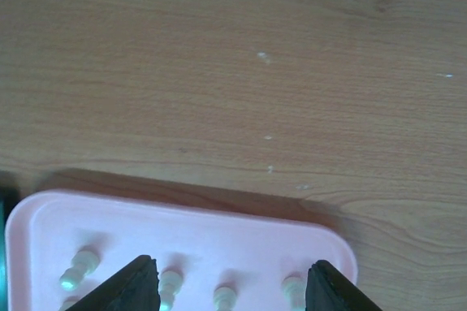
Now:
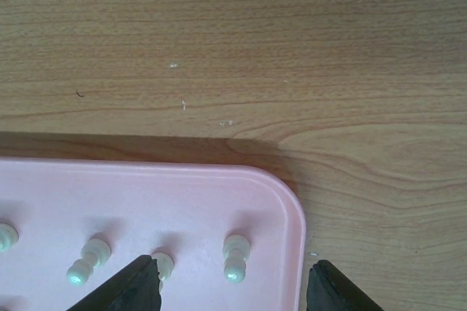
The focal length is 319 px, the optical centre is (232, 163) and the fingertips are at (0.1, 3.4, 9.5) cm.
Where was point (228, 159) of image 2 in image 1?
[298, 216]
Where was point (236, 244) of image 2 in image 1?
[297, 286]
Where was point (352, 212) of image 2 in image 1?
[388, 265]
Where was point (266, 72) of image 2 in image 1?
[341, 152]
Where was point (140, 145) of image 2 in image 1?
[226, 197]
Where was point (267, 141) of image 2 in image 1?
[332, 204]
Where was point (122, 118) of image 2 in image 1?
[215, 173]
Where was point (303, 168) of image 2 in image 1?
[356, 228]
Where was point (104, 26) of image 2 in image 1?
[217, 100]
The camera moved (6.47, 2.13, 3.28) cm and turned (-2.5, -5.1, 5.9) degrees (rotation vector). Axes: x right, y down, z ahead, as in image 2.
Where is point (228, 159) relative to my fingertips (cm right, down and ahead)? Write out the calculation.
Same point in image 1: (298, 216)
Lens distortion: small
Without the rotation = (298, 216) rotated by (2.5, 5.1, -5.9) degrees = (332, 194)
Parallax in x = 332 - 228 = 104 px
Pixels from centre = 332 - 232 = 100 px
Depth = (focal length * move right - pixels from centre * move ahead) / parallax = (319 * 6.47 - 100 * 3.28) / 104 = (2063.93 - 328) / 104 = 1735.93 / 104 = 16.7 cm
Right of the camera = (x - centre x) * depth / focal length = (228 - 232) * 16.7 / 319 = -0.2 cm
Down from the camera = (y - centre y) * depth / focal length = (159 - 163) * 16.7 / 319 = -0.2 cm
From the fingertips = (right, down, depth) - fingertips = (-0.2, -0.2, 16.7) - (0.1, 3.4, 9.5) = (-0.3, -3.6, 7.2) cm
Is that point where the fingertips would close? no
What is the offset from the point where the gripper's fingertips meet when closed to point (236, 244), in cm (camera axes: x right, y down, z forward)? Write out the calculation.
Same point in image 1: (297, 286)
Lens distortion: small
Without the rotation = (297, 286) rotated by (2.5, 5.1, -5.9) degrees = (338, 264)
Parallax in x = 338 - 236 = 102 px
Pixels from centre = 338 - 232 = 106 px
Depth = (focal length * move right - pixels from centre * move ahead) / parallax = (319 * 6.47 - 106 * 3.28) / 102 = (2063.93 - 347.68) / 102 = 1716.25 / 102 = 16.8 cm
Right of the camera = (x - centre x) * depth / focal length = (236 - 232) * 16.8 / 319 = 0.2 cm
Down from the camera = (y - centre y) * depth / focal length = (244 - 163) * 16.8 / 319 = 4.3 cm
From the fingertips = (right, down, depth) - fingertips = (0.2, 4.3, 16.8) - (0.1, 3.4, 9.5) = (0.1, 0.9, 7.3) cm
Is that point where the fingertips would close? no
